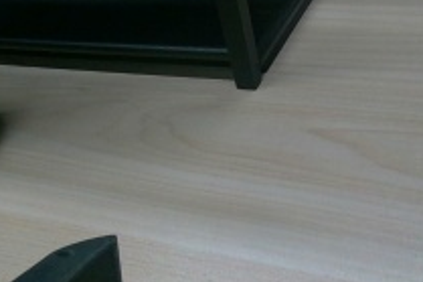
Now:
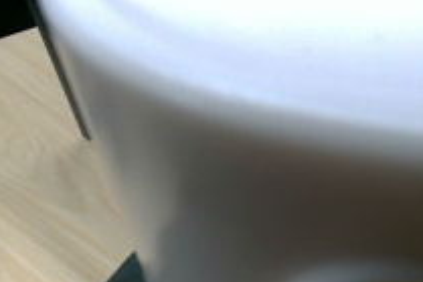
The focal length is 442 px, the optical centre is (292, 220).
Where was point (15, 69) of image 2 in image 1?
out of view
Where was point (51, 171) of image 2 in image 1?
out of view
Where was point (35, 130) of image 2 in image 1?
out of view
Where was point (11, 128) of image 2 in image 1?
out of view
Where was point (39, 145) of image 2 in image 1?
out of view
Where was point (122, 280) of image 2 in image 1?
on the gripper
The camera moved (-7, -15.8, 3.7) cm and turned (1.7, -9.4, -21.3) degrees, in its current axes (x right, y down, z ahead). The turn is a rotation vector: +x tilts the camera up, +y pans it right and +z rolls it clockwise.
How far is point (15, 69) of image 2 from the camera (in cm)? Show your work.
Match in image 1: out of view, so can't triangulate
Estimated depth ≈ 41.4 cm
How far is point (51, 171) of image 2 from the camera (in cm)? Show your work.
Match in image 1: out of view, so can't triangulate
Estimated depth ≈ 31.3 cm
